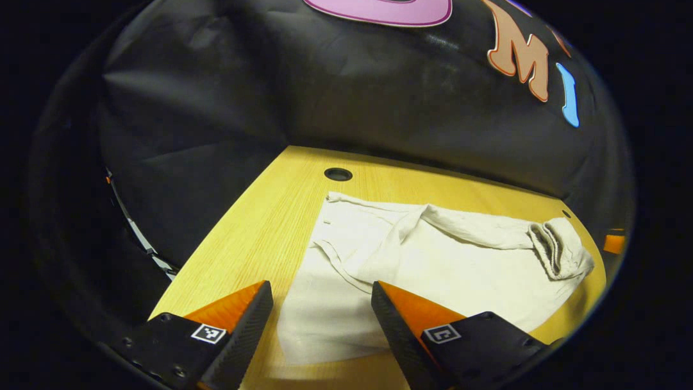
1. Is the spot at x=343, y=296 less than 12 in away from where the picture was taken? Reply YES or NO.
YES
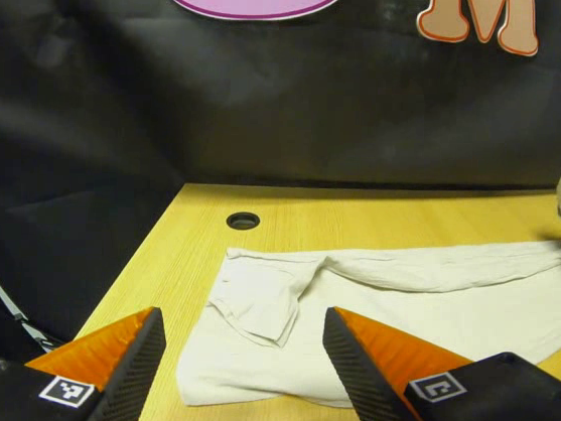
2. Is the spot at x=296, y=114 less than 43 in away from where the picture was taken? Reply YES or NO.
YES
